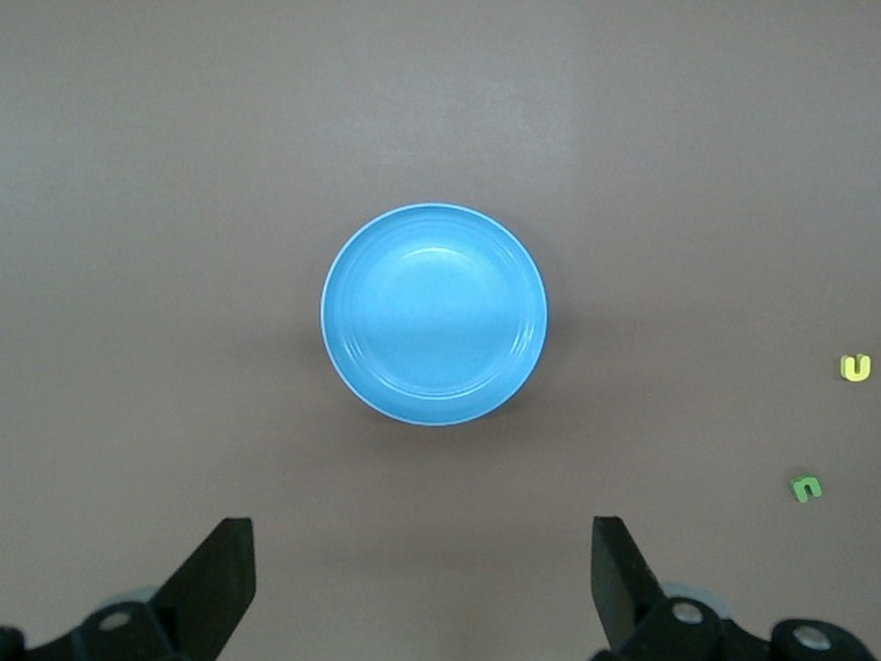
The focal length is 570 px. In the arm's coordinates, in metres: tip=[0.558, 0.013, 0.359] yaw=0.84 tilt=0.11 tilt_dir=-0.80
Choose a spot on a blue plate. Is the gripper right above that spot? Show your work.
Blue plate: pixel (435, 317)
Spot straight below the gripper: (452, 303)
Offset right in the image ≈ -0.016 m
Offset up in the image ≈ -0.013 m
Image right, in the arm's axes = (cos(yaw), sin(yaw)) = (cos(0.84), sin(0.84)) = (0.667, 0.745)
Image up, in the arm's axes = (-sin(yaw), cos(yaw)) = (-0.745, 0.667)
Move = offset right × image right + offset up × image up = -0.016 × (0.667, 0.745) + (-0.013) × (-0.745, 0.667) = (-0.001, -0.021) m
Goal = tip + move = (0.558, 0.013) + (-0.001, -0.021) = (0.557, -0.008) m
Length of the move = √((-0.001)² + (-0.021)²) = 0.021 m
Lined up (within 0.02 m)? 0.021 ≥ 0.02, so no
